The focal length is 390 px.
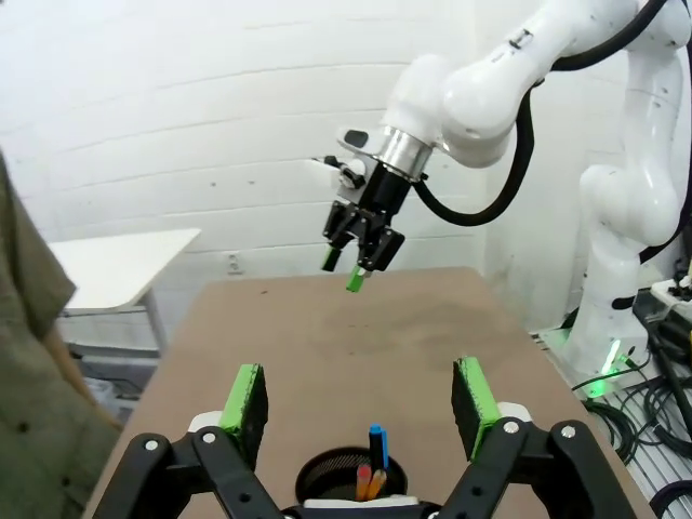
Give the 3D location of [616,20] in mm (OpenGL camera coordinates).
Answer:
(391, 352, -382)

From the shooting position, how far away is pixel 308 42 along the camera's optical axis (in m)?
1.45

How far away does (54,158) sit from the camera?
1.57m

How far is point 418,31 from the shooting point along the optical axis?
143.9 cm

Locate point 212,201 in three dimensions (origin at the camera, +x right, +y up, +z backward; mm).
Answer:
(-606, 285, -1701)

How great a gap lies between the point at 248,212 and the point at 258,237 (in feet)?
0.42

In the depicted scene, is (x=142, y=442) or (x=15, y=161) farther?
(x=15, y=161)

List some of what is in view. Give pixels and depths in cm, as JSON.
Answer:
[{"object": "holder", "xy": [321, 474], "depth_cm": 27.8}]

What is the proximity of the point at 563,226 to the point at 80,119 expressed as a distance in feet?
7.84

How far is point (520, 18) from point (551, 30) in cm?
126.9

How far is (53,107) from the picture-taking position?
1.47 m

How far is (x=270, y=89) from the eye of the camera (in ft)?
4.99

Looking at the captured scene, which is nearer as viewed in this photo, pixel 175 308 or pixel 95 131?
pixel 95 131

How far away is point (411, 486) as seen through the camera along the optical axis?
1.139ft

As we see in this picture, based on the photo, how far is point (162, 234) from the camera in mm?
1218

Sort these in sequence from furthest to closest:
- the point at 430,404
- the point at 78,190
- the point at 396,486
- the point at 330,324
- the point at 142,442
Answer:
the point at 78,190
the point at 330,324
the point at 430,404
the point at 396,486
the point at 142,442

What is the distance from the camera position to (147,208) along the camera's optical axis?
5.570 feet

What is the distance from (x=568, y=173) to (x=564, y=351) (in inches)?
47.44
